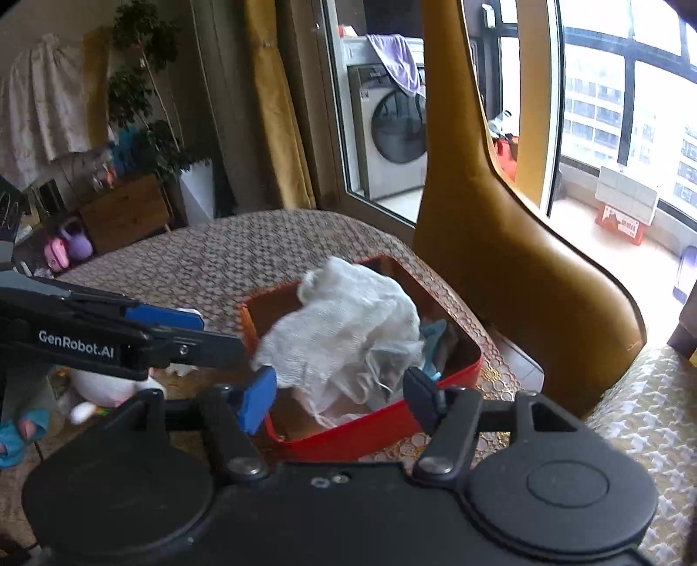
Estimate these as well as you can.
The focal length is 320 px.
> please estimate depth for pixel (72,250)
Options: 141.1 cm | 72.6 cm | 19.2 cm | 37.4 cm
141.1 cm
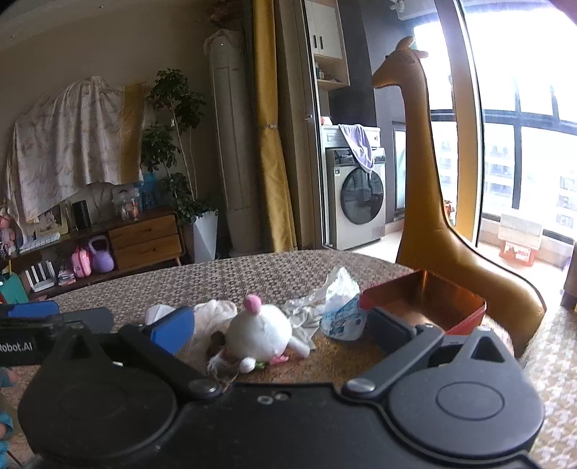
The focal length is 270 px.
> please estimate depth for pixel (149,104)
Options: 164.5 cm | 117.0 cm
164.5 cm
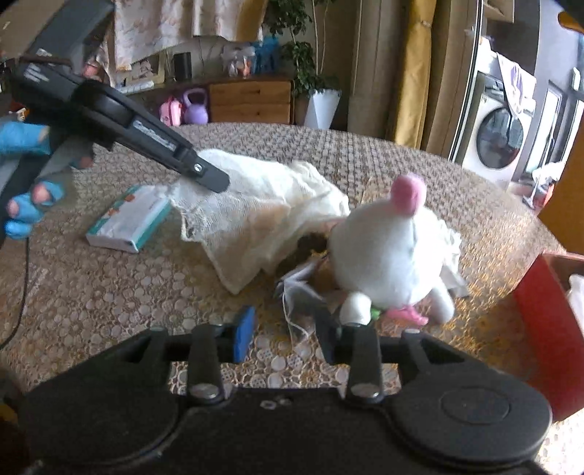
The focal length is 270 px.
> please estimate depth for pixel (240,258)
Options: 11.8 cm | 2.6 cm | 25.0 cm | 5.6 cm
25.0 cm
